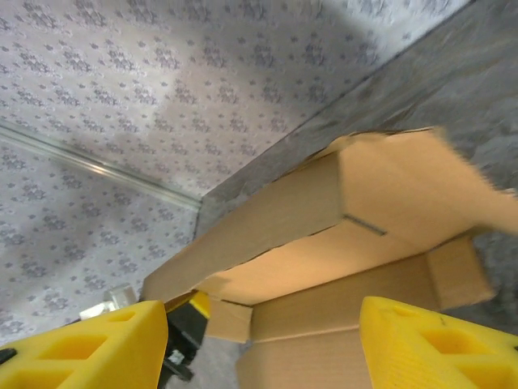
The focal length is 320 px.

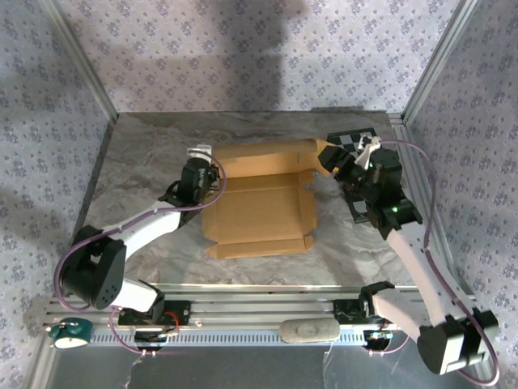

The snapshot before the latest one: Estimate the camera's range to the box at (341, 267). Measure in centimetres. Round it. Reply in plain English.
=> 31 centimeters or so.
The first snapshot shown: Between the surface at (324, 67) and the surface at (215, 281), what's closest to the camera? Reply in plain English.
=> It looks like the surface at (215, 281) is nearer.
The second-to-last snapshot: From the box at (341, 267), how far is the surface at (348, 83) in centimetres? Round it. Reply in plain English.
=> It comes to 39 centimeters.
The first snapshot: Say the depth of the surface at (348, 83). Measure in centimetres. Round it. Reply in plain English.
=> That's 58 centimeters.
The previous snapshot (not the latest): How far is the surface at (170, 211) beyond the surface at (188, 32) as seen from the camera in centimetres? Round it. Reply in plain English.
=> That's about 44 centimeters.
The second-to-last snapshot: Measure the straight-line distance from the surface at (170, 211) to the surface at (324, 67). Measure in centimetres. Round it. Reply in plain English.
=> About 62 centimeters, straight-line.
